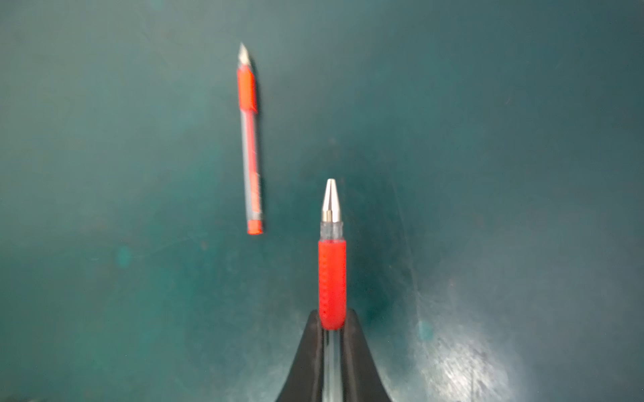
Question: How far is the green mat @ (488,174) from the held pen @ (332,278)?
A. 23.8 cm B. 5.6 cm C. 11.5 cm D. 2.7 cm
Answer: C

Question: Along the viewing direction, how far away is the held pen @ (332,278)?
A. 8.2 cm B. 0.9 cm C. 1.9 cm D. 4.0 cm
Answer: A

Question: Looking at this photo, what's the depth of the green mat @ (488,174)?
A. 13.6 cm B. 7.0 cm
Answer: A

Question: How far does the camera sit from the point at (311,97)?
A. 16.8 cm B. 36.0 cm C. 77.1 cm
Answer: A

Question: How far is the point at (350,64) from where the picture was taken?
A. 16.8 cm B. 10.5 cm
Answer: A

